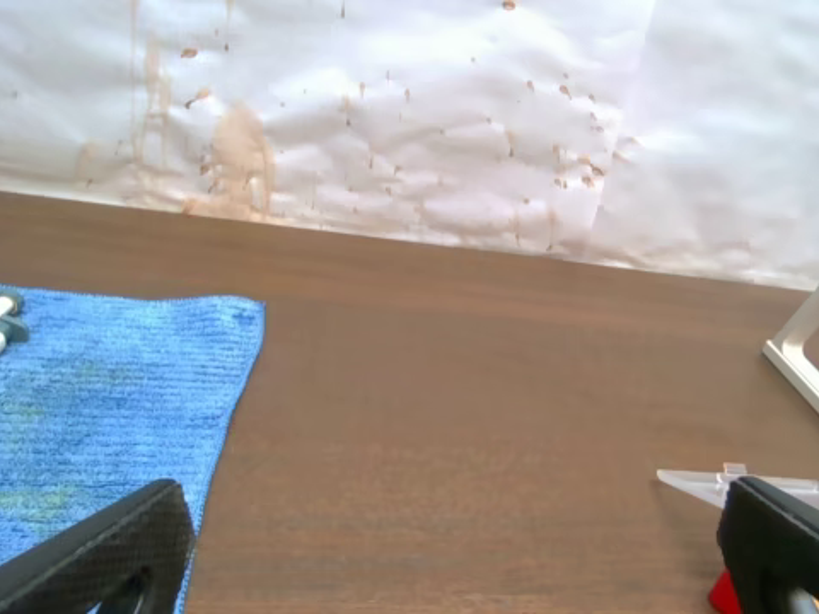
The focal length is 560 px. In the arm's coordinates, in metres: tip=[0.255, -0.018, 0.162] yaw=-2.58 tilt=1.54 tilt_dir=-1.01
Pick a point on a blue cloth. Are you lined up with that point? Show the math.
Blue cloth: pixel (91, 415)
Where the gripper would land, going straight down: below the picture
Error right in the picture ~ -0.189 m
Error up in the picture ~ 0.172 m
Picture right, in the arm's axes = (cos(yaw), sin(yaw)) = (cos(-2.58), sin(-2.58)) = (-0.846, -0.533)
Picture up, in the arm's axes = (-sin(yaw), cos(yaw)) = (0.533, -0.846)
Move = error right * picture right + error up * picture up = -0.189 * (-0.846, -0.533) + 0.172 * (0.533, -0.846) = (0.252, -0.045) m
New position = tip + move = (0.255, -0.018) + (0.252, -0.045) = (0.507, -0.063) m
Distance to move = sqrt(0.252**2 + (-0.045)**2) = 0.256 m
Lined up (within 0.02 m)? 0.256 >= 0.02, so no
